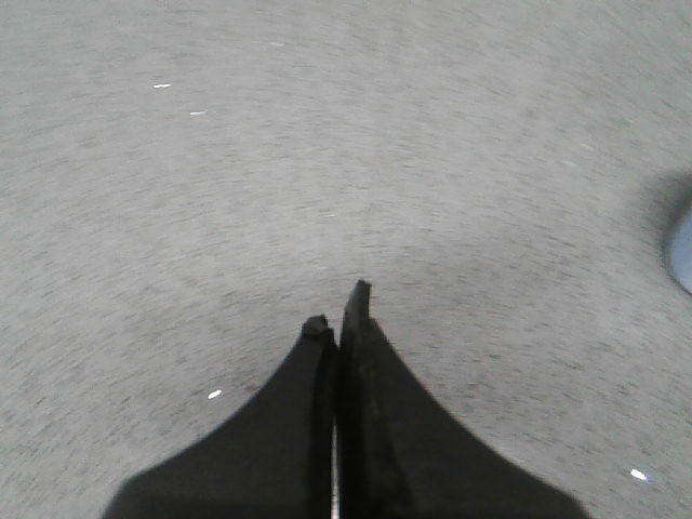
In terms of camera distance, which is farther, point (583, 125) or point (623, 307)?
point (583, 125)

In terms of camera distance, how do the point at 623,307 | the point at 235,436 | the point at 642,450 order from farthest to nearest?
the point at 623,307, the point at 642,450, the point at 235,436

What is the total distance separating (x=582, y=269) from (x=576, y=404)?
0.280 feet

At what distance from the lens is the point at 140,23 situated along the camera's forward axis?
0.44 m

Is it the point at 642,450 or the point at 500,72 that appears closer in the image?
the point at 642,450

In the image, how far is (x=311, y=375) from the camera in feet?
0.29

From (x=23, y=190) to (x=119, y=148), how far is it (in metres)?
0.07

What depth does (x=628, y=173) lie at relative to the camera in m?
0.37

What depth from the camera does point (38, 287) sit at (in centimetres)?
36.1

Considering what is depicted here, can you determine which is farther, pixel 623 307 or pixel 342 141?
pixel 342 141

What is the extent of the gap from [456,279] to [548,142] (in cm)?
12.4

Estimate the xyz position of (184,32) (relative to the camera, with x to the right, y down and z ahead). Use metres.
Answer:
(-0.131, -0.163, 0.431)

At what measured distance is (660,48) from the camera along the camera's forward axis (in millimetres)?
405

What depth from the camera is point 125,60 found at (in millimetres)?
424

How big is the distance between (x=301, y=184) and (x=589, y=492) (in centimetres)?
26.1

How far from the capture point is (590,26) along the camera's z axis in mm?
414

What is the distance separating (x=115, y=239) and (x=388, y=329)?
0.653 ft

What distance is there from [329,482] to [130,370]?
0.975ft

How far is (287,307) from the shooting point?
0.35 meters

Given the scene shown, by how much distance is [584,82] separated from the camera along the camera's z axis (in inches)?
15.63

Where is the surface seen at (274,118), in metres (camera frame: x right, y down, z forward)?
(-0.055, -0.088, 0.400)

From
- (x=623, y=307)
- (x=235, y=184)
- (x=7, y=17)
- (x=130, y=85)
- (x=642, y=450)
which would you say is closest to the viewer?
(x=642, y=450)

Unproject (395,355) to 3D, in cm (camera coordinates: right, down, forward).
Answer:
(0.9, 2.2, 9.6)
